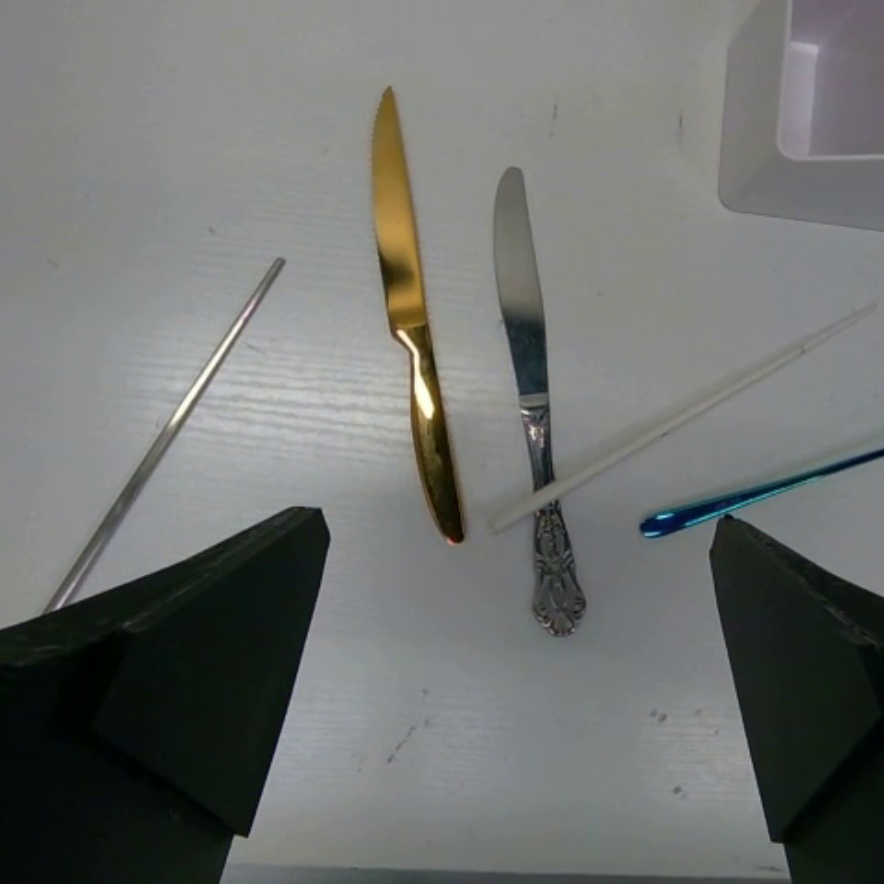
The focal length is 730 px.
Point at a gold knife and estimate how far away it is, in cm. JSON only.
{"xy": [389, 170], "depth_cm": 34.1}
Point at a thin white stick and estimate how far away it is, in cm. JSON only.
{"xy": [673, 418], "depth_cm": 36.3}
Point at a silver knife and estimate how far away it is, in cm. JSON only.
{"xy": [557, 606], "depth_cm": 35.6}
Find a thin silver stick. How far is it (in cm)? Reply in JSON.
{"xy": [107, 529], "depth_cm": 33.0}
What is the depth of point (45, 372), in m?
0.325
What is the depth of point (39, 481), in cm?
32.6
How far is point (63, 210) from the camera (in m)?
0.325
